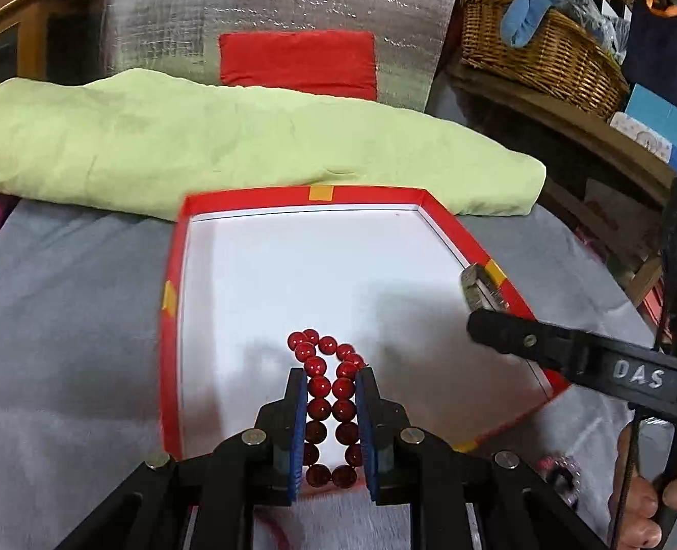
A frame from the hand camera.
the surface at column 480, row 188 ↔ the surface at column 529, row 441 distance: 33.0 cm
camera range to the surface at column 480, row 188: 38.9 cm
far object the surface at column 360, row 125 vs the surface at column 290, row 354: the surface at column 360, row 125
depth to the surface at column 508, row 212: 43.9 cm
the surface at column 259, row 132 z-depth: 31.3 cm
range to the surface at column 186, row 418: 14.4 cm
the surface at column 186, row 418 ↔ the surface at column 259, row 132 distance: 29.0 cm
